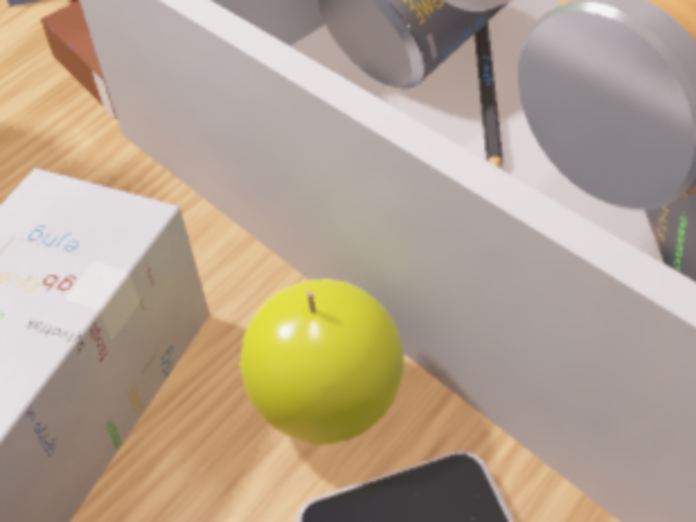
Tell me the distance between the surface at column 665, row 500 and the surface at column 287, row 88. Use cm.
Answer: About 19.3 centimetres.
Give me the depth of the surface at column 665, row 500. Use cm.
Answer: About 36.9 centimetres.
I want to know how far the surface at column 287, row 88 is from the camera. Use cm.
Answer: About 40.5 centimetres.
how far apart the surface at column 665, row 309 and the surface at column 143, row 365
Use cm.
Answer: About 21.6 centimetres.
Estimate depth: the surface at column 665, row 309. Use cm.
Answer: About 31.0 centimetres.
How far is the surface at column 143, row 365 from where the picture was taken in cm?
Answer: About 44.0 centimetres.
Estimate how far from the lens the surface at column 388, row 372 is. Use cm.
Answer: About 40.6 centimetres.
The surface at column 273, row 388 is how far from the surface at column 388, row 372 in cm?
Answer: About 4.2 centimetres.
